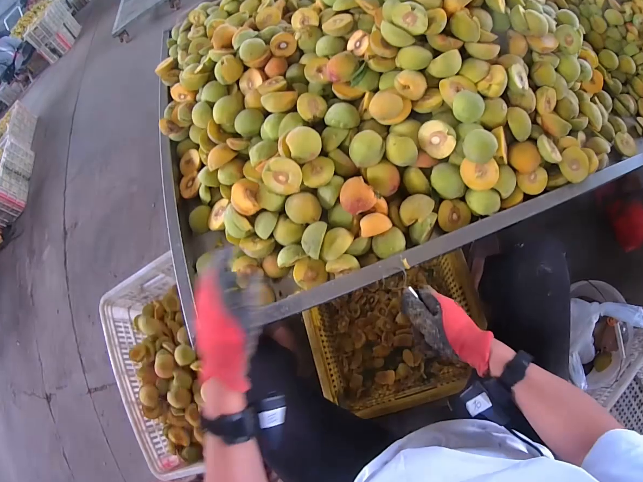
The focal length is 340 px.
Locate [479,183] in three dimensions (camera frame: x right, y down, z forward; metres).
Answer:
(0.240, -0.091, 0.465)

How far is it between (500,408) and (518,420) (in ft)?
0.109

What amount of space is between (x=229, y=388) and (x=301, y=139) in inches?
14.26

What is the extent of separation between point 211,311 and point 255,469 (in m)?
0.196

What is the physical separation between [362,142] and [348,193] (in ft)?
0.271

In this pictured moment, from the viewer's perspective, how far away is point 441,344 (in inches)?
15.41

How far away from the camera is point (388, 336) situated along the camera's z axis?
0.748 m

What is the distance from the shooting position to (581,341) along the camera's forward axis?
50.7 centimetres

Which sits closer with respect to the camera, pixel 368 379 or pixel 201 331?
pixel 201 331

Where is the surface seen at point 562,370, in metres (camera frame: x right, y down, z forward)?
(0.362, 0.190, 0.378)

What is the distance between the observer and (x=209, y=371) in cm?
33.9

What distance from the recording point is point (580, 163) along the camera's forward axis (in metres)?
0.437

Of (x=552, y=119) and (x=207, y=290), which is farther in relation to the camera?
(x=552, y=119)

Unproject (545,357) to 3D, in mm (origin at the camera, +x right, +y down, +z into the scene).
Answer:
(312, 160, 368)

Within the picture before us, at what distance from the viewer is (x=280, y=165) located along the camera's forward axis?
19.80 inches

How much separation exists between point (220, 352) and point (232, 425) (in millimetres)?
82

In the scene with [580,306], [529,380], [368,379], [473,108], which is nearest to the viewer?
[529,380]

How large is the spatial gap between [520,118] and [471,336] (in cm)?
35.8

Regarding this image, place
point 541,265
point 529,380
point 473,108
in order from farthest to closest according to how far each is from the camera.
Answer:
point 473,108
point 541,265
point 529,380

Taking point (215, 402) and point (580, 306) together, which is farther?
point (580, 306)

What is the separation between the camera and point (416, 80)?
46.8 cm

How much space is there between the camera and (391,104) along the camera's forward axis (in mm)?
485

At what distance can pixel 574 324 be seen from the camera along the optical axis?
20.46 inches
